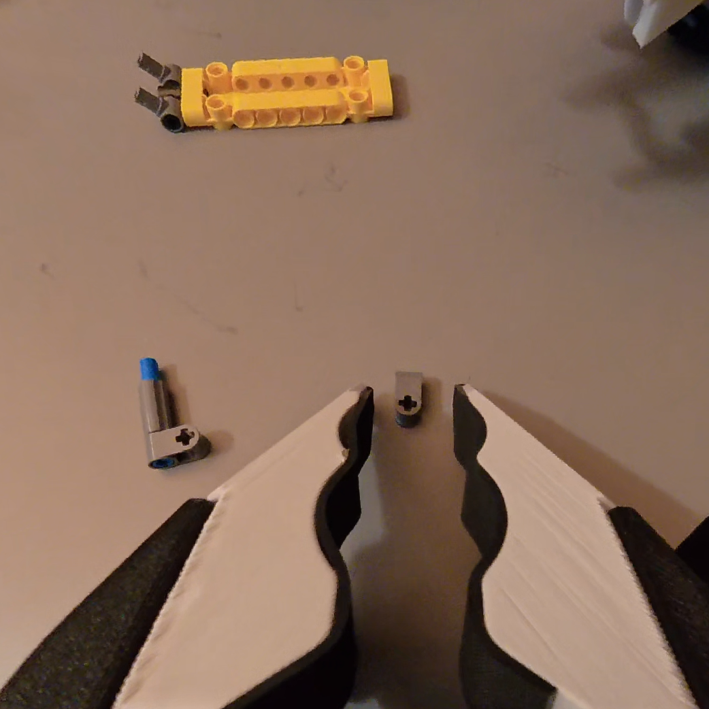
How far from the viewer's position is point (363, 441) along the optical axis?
5.15 inches

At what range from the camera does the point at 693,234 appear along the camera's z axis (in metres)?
0.184

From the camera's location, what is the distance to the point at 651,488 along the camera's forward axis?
5.51 inches

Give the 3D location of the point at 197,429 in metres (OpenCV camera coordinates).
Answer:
(-0.040, 0.022, 0.149)

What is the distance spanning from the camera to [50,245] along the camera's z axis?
0.195 metres

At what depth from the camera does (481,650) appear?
0.064m

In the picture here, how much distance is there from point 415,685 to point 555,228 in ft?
0.490

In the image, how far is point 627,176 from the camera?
7.83 inches

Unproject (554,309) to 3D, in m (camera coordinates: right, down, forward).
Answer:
(0.064, -0.012, 0.172)

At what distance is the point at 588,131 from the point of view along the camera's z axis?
0.211 metres

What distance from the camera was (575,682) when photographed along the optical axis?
2.27 inches

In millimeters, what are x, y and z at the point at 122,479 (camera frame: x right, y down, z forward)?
(-61, 36, 152)

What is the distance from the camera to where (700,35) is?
9.17 inches
